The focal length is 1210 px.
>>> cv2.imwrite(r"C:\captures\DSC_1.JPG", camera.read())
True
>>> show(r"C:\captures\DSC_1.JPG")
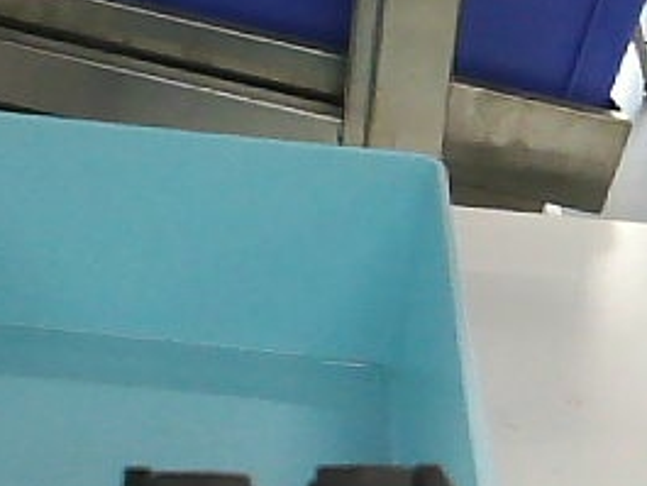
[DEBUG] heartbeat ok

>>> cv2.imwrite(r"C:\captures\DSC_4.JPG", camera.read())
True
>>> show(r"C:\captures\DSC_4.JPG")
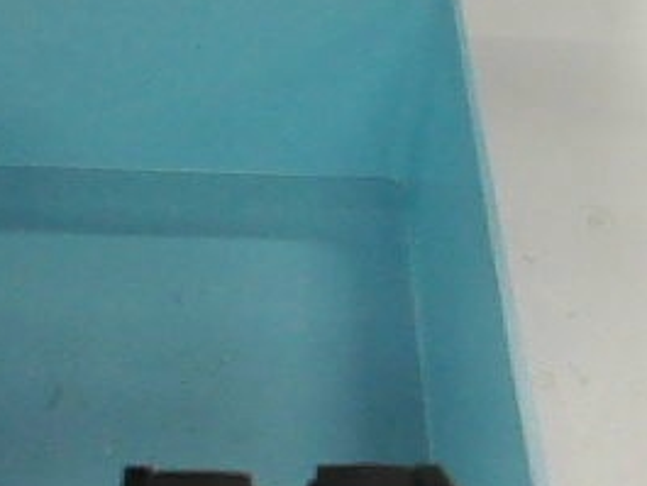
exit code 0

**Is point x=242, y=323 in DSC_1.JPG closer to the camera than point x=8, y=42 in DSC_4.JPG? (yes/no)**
no

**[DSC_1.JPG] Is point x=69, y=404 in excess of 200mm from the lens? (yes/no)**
yes

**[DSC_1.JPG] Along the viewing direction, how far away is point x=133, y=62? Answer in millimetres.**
772mm

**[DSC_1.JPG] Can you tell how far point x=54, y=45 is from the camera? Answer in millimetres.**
765mm

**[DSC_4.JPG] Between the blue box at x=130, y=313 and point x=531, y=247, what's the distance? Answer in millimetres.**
167mm

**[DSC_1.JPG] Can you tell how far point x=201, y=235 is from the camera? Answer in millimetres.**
531mm

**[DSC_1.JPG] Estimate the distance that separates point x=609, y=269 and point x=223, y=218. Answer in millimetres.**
254mm

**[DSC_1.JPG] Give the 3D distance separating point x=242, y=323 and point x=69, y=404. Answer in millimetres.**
90mm

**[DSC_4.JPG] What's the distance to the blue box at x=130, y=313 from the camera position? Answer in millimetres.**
456mm

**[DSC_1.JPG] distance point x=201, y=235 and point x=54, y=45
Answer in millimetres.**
289mm

